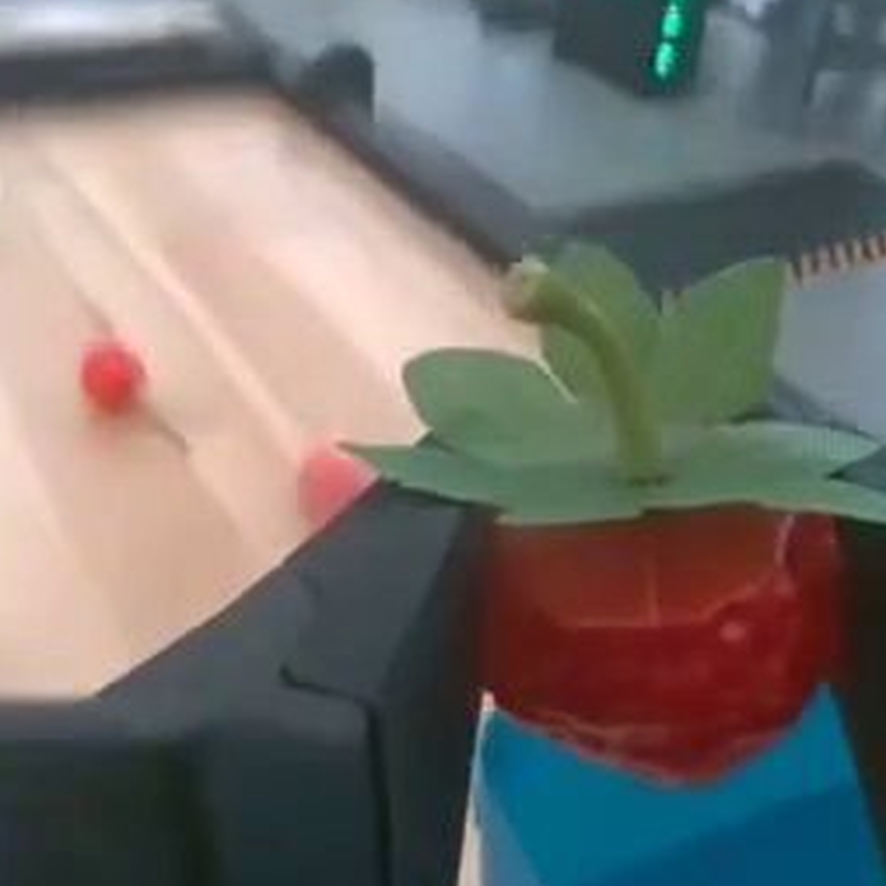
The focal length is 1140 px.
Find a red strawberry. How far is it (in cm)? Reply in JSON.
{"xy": [667, 614], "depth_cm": 8.3}
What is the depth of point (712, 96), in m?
3.701
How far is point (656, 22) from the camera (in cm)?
356.1
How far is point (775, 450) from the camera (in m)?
0.097
